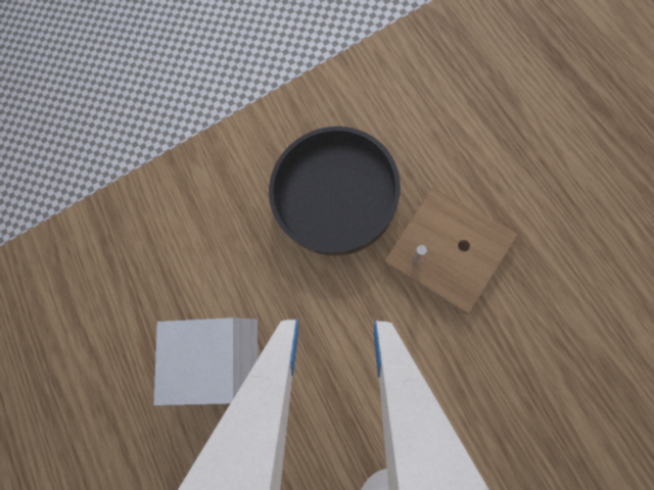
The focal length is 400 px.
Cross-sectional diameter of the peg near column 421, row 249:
6mm
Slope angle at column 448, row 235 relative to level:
0 degrees
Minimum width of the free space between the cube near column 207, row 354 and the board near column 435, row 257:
103mm
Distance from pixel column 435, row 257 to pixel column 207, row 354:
163mm
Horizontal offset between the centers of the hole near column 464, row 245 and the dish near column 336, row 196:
100mm
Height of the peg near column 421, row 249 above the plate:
42mm
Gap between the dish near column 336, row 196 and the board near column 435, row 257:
11mm
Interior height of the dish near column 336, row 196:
16mm
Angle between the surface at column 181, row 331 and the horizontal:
0 degrees
